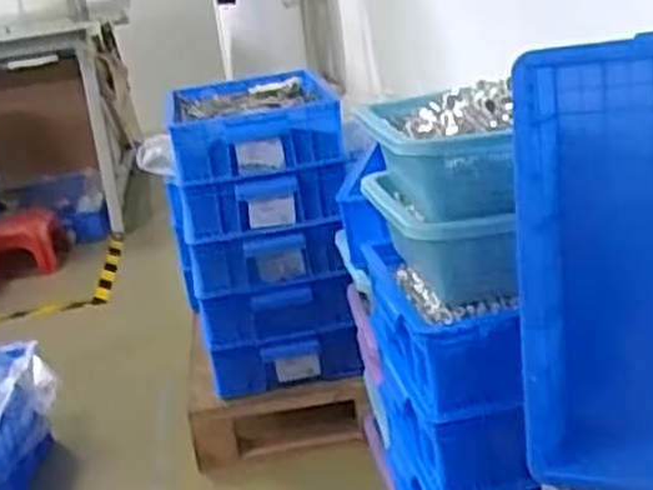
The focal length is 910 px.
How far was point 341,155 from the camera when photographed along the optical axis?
62.69 inches

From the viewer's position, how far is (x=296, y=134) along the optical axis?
5.180 feet

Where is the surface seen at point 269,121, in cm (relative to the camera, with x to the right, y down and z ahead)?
(-10.0, -21.4, 157.7)

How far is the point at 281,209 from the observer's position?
1624 mm

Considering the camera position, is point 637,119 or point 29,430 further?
point 29,430

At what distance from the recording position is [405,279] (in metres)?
1.128

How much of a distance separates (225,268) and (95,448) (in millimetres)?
465

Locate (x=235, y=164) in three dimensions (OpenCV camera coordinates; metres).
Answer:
(-0.157, -0.139, 1.559)

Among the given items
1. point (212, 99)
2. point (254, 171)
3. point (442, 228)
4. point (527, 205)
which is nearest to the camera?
point (527, 205)

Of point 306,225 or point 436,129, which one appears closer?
point 436,129

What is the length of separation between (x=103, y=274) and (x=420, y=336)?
1933 millimetres

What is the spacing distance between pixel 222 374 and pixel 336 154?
462 millimetres

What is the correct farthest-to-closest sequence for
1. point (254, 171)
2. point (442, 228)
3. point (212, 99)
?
point (212, 99) > point (254, 171) > point (442, 228)

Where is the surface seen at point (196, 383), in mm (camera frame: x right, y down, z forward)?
(-252, 268, 1758)

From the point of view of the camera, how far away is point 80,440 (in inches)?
71.17

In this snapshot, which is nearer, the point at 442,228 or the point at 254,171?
the point at 442,228

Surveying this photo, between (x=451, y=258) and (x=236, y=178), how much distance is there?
670mm

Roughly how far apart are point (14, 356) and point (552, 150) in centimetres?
121.0

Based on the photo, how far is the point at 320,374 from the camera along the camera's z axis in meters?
1.710

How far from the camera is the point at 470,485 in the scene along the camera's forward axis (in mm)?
1009

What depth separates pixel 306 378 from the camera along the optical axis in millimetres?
1704

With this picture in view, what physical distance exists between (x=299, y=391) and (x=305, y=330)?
0.418 ft

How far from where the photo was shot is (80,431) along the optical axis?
1825mm
